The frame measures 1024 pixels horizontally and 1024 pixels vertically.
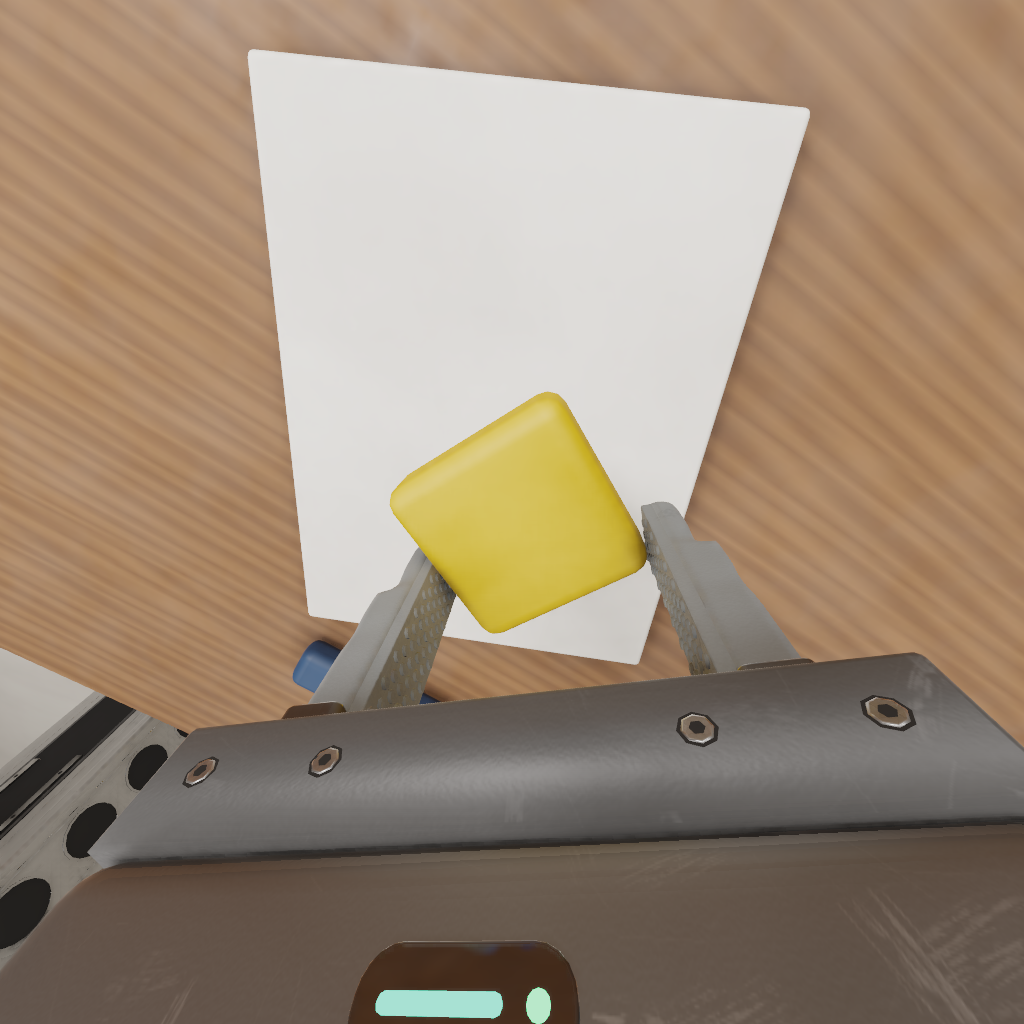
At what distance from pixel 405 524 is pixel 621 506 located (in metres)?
0.06

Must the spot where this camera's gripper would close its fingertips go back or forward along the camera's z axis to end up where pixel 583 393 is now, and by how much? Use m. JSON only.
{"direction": "forward", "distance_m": 0.061}

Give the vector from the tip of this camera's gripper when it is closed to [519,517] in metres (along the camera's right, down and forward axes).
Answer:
(-0.009, -0.011, -0.028)

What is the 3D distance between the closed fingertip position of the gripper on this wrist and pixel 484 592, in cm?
2.9

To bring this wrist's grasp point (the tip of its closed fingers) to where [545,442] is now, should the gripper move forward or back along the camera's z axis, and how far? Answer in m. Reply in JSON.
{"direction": "back", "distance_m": 0.038}

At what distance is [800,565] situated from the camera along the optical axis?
0.26m

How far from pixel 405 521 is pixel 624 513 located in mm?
64

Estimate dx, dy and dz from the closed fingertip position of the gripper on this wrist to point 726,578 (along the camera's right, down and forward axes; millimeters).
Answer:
(37, 3, -54)

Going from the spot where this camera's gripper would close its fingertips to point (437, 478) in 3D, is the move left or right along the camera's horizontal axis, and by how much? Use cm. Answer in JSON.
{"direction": "left", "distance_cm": 3.2}

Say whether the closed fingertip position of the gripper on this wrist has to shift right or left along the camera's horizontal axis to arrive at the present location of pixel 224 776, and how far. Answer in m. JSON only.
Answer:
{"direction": "left", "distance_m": 0.053}

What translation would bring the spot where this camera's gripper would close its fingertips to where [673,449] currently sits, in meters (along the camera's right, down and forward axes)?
(0.070, -0.044, 0.068)

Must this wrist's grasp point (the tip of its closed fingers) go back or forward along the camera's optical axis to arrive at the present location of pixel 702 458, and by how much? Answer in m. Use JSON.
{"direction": "forward", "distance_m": 0.070}

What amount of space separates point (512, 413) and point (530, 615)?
0.207 feet

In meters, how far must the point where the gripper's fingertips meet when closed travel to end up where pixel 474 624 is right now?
0.14

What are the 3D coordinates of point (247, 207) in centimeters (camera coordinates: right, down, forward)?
(-12.4, -14.3, 20.4)

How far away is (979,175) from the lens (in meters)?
0.18

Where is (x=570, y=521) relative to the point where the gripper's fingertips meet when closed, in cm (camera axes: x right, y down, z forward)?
(0.5, -1.0, -2.9)

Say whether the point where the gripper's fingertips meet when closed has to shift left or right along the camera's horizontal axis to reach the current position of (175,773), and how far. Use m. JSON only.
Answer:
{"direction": "left", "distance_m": 0.062}

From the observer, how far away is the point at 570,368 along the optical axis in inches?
8.19

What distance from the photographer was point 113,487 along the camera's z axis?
0.28 metres
